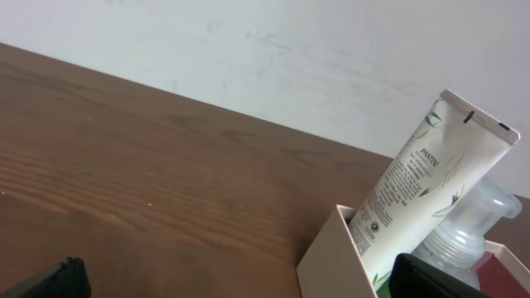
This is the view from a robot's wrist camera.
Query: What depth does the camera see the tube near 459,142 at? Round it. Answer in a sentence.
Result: The distance between the lens and the tube near 459,142 is 0.20 m.
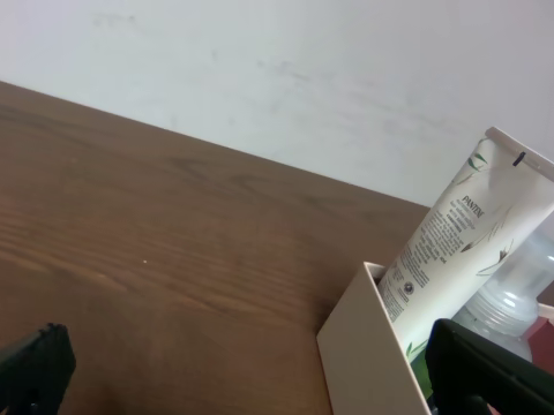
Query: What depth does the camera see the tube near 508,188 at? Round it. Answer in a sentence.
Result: The distance between the lens and the tube near 508,188 is 0.20 m.
